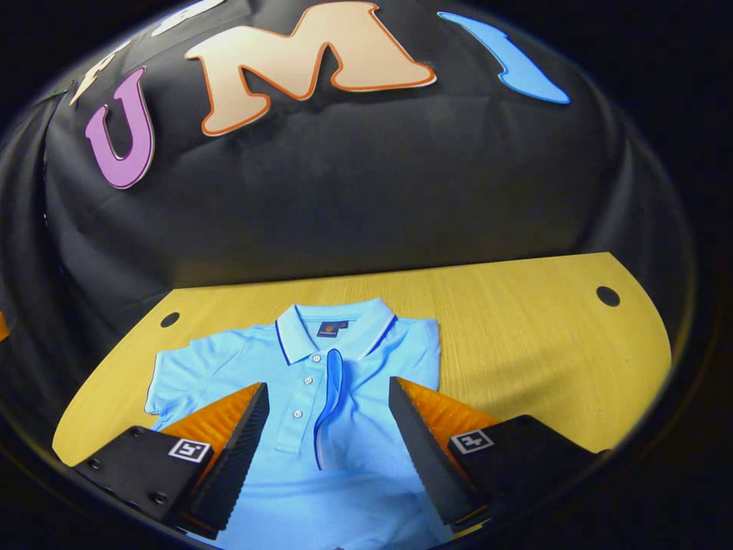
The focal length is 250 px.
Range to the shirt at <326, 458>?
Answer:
It's roughly 151 mm from the lens.
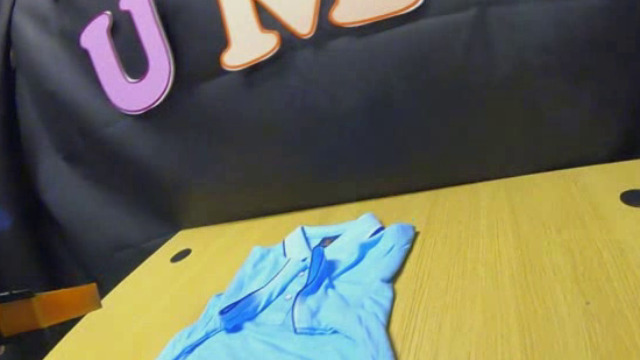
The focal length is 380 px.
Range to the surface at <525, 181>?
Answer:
It's roughly 524 mm from the lens.
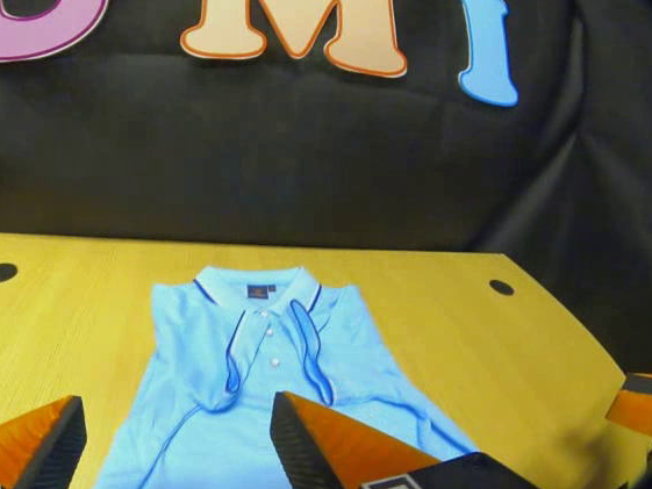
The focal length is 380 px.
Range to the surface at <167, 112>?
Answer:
It's roughly 431 mm from the lens.
